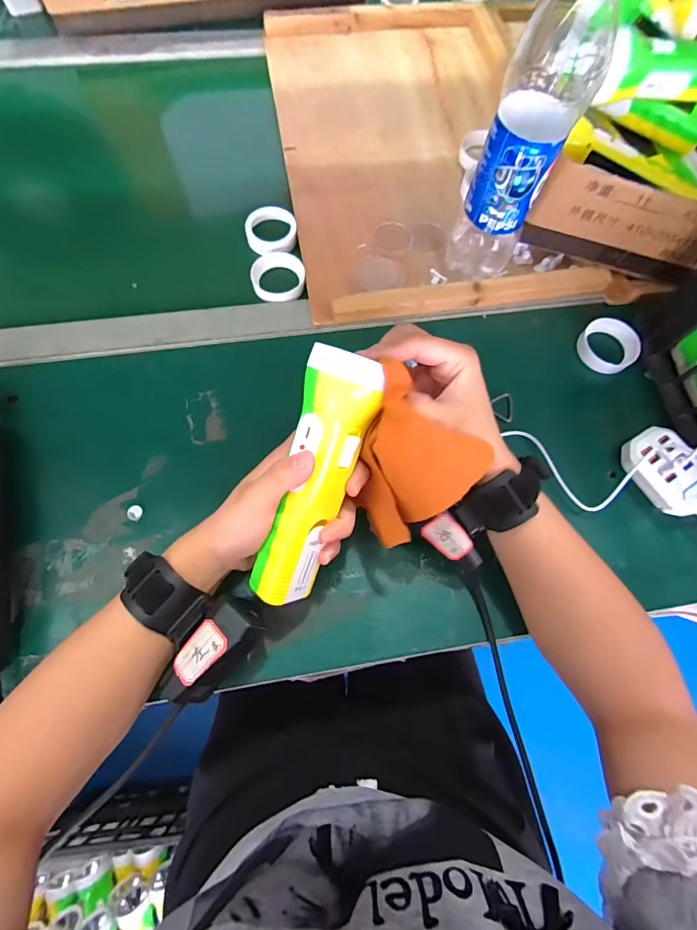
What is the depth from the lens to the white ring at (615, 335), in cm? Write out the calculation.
Edges: (575, 346), (641, 346)
Physical span across the view ≈ 6.4 cm
Span in pixels = 641 - 575 = 66 px
Focal length ≈ 410 px
Depth = focal length · physical span / span in pixels = 410 · 6.4 / 66 = 39.8 cm
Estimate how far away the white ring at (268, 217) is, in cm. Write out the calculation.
Edges: (244, 230), (296, 230)
Physical span across the view ≈ 5.6 cm
Span in pixels = 296 - 244 = 52 px
Depth = focal length · physical span / span in pixels = 410 · 5.6 / 52 = 44.2 cm
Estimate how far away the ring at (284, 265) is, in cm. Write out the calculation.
Edges: (249, 277), (305, 277)
Physical span across the view ≈ 5.7 cm
Span in pixels = 305 - 249 = 56 px
Depth = focal length · physical span / span in pixels = 410 · 5.7 / 56 = 41.7 cm
